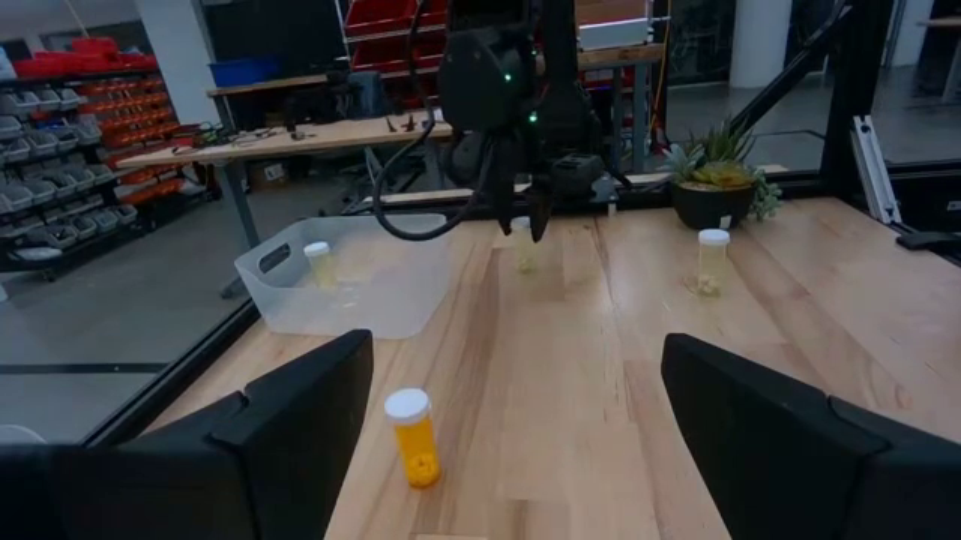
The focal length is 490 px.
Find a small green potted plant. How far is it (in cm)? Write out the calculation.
Location: (723, 189)
Endpoints: (699, 139), (737, 222)
Size in pixels = sqrt((737 - 699)^2 + (222 - 139)^2) = 91 px
Actual size ≈ 11.9 cm
Distance = focal length * actual size / size in pixels = 490 * 11.9 / 91 = 64.1 cm
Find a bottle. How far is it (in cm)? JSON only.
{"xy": [409, 402], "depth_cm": 28.7}
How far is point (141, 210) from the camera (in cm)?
395.6
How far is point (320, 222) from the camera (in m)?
0.59
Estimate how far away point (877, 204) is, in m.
0.60
